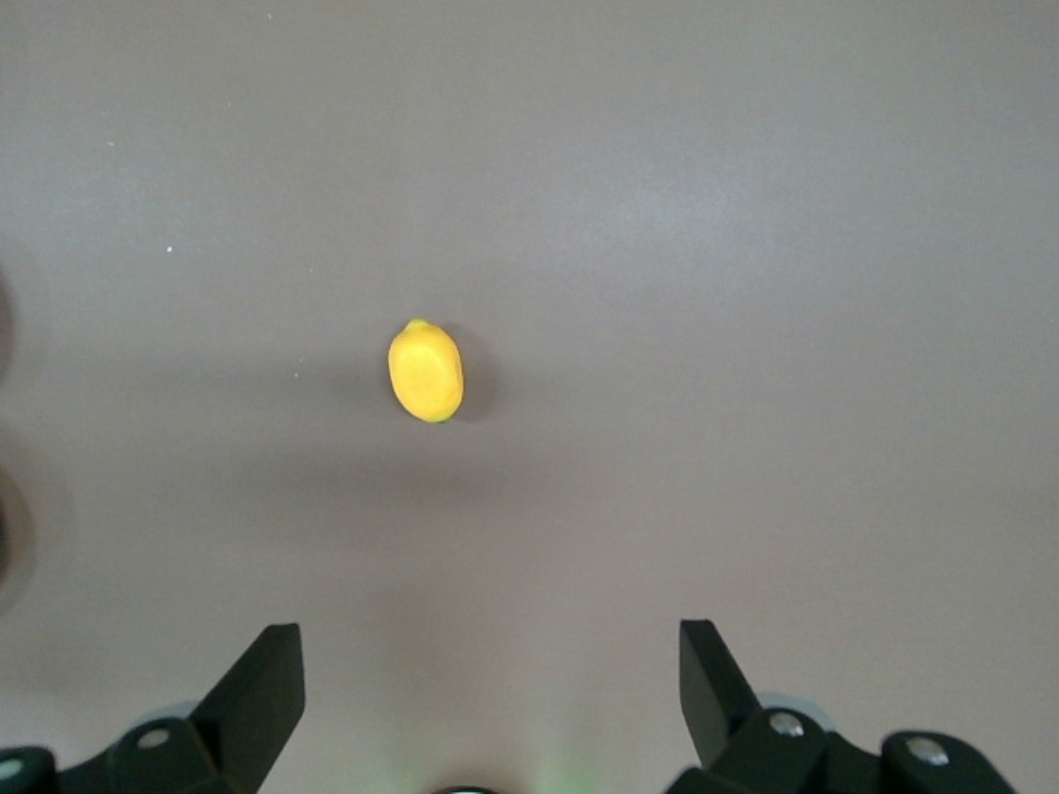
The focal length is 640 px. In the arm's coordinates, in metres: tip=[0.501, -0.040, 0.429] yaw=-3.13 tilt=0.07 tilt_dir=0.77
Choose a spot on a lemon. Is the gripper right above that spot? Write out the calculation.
Lemon: at (424, 354)
Where the gripper would land: (542, 386)
Error right in the image ≈ -0.098 m
Error up in the image ≈ 0.035 m
Image right, in the arm's axes = (cos(yaw), sin(yaw)) = (cos(-3.13), sin(-3.13)) = (-1.000, -0.012)
Image up, in the arm's axes = (-sin(yaw), cos(yaw)) = (0.012, -1.000)
Move = error right · image right + error up · image up = -0.098 · (-1.000, -0.012) + 0.035 · (0.012, -1.000) = (0.098, -0.034) m
New position = tip + move = (0.501, -0.040) + (0.098, -0.034) = (0.599, -0.074) m
Distance to move = √(0.098² + (-0.034)²) = 0.104 m
Lined up (within 0.02 m)? 0.104 ≥ 0.02, so no
